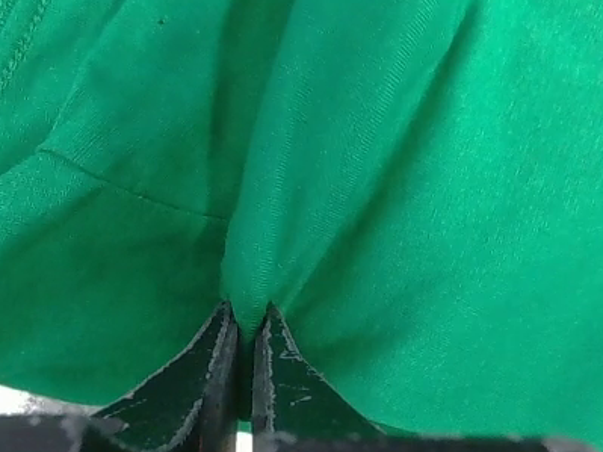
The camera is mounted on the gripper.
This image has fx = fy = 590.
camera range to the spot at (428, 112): 14.4 cm
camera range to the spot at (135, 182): 13.8 cm
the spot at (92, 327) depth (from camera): 14.1 cm
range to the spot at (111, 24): 13.2 cm
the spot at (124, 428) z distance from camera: 7.2 cm
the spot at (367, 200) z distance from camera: 14.4 cm
